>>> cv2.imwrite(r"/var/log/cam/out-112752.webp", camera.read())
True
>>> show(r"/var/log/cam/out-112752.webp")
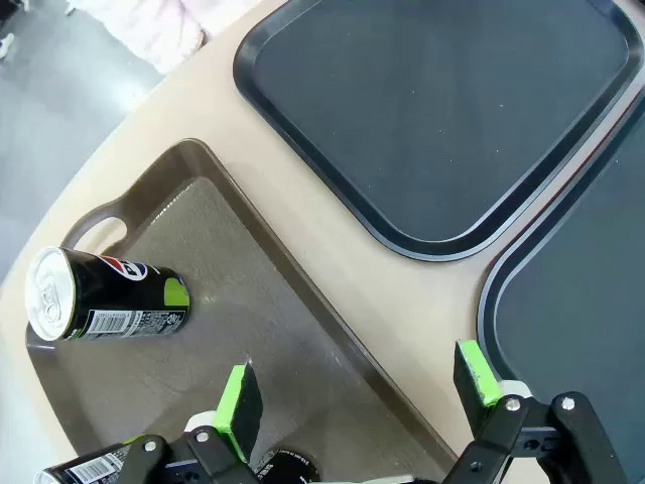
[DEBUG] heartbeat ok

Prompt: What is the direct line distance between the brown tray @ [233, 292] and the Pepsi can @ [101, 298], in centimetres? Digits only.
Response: 10.4

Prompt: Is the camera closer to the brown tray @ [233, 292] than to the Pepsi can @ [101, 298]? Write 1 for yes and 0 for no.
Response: 0

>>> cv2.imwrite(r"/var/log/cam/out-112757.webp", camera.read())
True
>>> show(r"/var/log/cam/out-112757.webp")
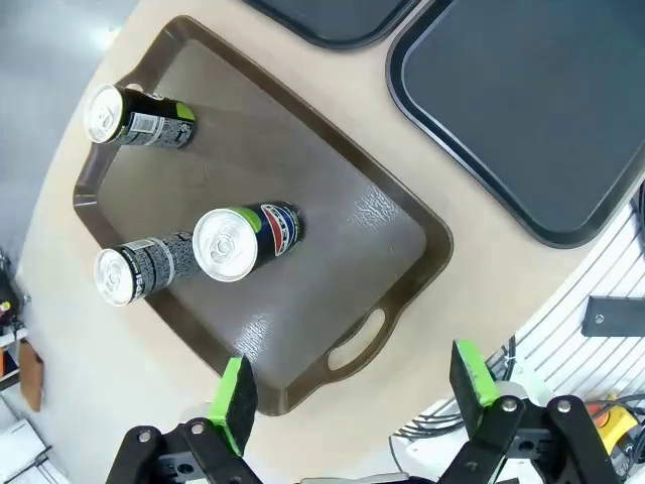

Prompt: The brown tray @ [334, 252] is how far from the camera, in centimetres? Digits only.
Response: 35.6

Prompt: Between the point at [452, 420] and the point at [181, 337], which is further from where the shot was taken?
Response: point at [452, 420]

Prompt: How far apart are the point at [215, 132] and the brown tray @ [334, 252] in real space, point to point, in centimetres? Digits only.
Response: 17.7

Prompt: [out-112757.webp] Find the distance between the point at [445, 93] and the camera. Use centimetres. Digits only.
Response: 30.0

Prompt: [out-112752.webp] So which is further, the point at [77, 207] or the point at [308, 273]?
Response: point at [77, 207]

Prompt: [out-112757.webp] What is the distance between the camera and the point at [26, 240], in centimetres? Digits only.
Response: 46.5

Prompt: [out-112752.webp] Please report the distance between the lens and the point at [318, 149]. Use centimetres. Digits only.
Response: 25.8

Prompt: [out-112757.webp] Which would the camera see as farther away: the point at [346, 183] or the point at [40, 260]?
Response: point at [40, 260]

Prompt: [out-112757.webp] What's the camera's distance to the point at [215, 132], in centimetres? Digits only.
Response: 35.3

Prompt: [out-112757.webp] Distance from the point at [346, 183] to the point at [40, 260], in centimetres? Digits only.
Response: 50.9

